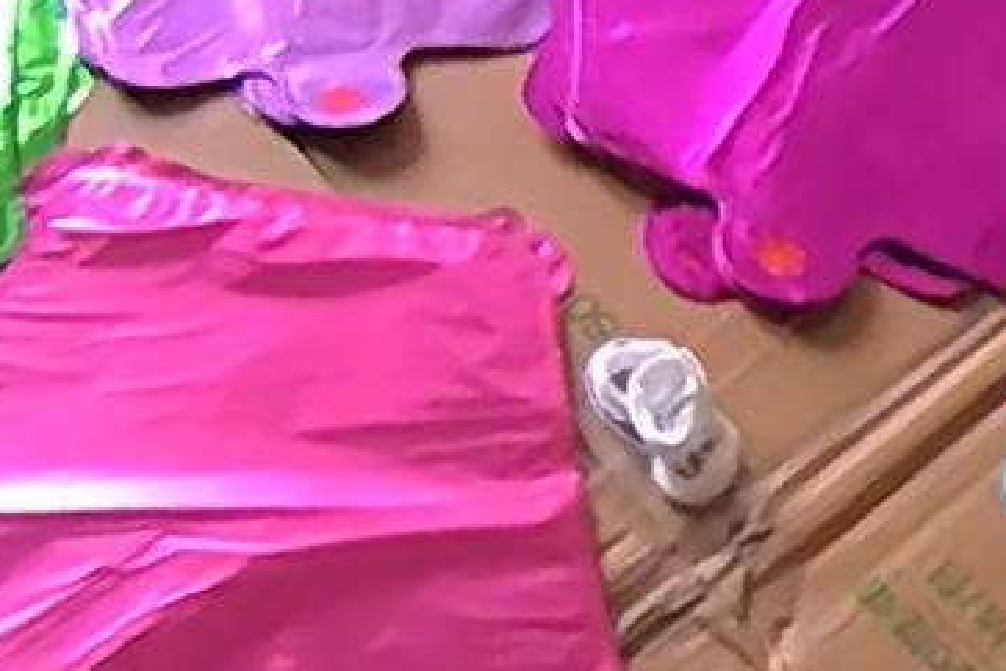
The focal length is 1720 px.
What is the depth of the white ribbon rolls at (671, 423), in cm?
50.6
